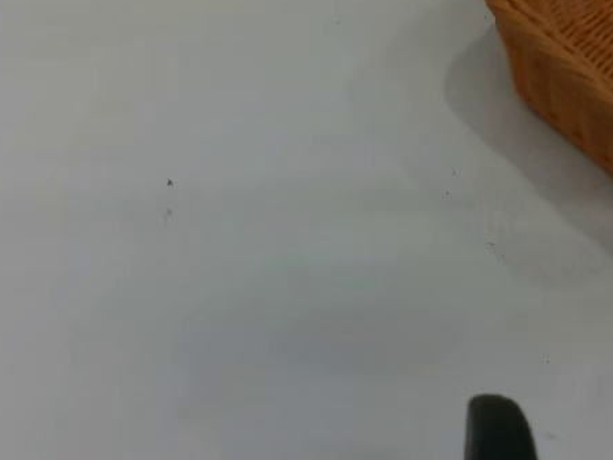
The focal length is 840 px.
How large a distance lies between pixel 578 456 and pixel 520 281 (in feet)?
0.336

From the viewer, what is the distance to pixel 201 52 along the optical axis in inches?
22.24

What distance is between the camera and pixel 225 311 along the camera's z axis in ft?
1.548

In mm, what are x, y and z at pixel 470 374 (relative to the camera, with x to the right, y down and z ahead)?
(88, 78, 444)

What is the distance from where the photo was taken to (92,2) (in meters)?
0.591

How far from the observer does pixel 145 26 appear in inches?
22.75

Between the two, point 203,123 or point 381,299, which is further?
point 203,123

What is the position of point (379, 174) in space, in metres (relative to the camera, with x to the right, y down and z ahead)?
(0.045, -0.034, 0.511)

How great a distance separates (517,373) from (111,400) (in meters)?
0.217

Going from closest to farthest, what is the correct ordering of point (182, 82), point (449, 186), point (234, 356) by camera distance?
point (234, 356) < point (449, 186) < point (182, 82)

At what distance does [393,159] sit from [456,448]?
1.368 feet

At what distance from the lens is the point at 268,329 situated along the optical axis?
1.524 feet

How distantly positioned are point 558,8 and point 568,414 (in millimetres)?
257

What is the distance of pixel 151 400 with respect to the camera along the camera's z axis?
17.66 inches

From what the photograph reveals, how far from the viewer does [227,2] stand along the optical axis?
0.585 meters

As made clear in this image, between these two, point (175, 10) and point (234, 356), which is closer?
point (234, 356)

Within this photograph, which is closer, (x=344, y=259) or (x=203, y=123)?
(x=344, y=259)

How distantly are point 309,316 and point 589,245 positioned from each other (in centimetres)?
16.7

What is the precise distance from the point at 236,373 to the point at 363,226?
0.375 ft

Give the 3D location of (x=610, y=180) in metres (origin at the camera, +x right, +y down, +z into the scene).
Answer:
(0.184, -0.030, 0.499)

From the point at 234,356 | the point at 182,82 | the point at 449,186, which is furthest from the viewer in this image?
the point at 182,82

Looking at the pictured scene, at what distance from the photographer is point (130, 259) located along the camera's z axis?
0.491 metres

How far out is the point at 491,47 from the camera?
1.819 feet
